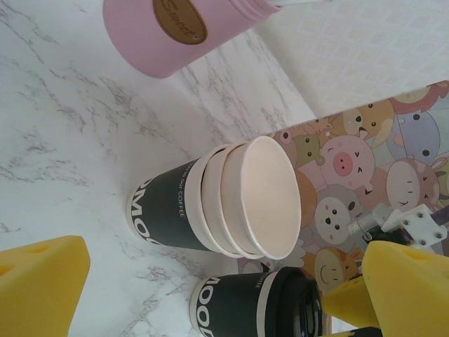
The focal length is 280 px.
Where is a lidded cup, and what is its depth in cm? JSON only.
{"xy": [252, 309], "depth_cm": 23.7}
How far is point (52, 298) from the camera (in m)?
0.078
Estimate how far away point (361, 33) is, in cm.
54.8
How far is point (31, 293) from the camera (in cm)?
6.9
